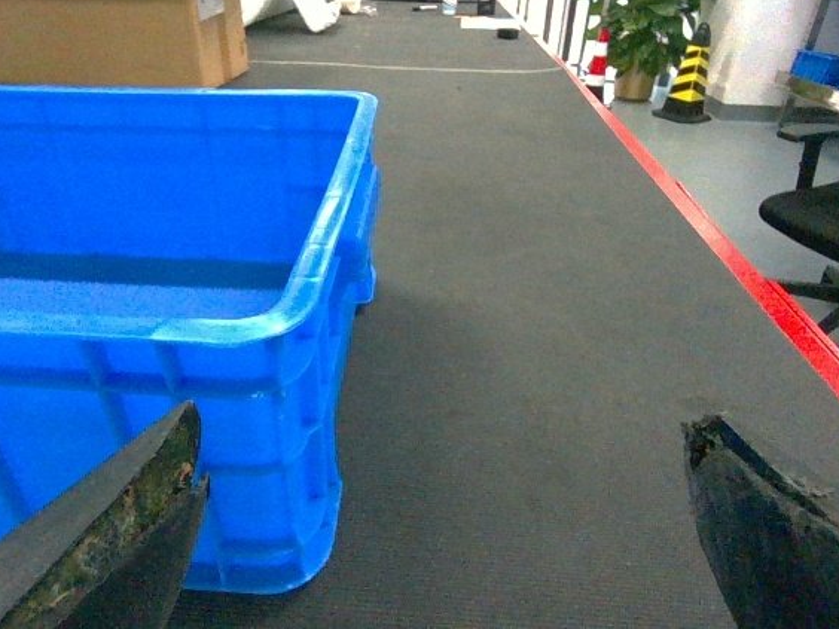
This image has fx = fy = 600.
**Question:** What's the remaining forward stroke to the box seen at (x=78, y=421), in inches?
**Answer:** around 3.8 inches

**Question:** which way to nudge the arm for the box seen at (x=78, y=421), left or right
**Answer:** left

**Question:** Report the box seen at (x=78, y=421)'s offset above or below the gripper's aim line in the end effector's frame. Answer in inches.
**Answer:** 3.6 inches down

